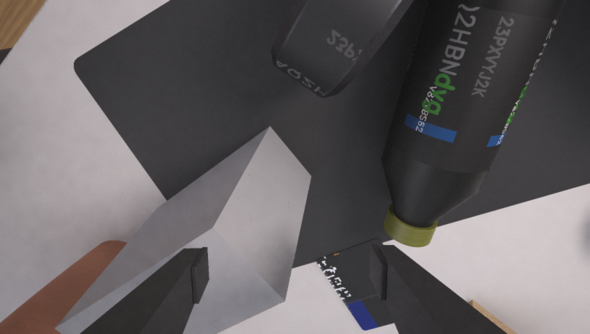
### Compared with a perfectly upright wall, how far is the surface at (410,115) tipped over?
approximately 33 degrees

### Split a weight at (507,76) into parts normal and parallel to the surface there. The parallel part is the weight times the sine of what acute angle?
approximately 18 degrees

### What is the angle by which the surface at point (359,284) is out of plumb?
approximately 90 degrees

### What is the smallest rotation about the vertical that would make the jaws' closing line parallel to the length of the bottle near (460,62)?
approximately 81 degrees

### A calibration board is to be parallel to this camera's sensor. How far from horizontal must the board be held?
approximately 28 degrees

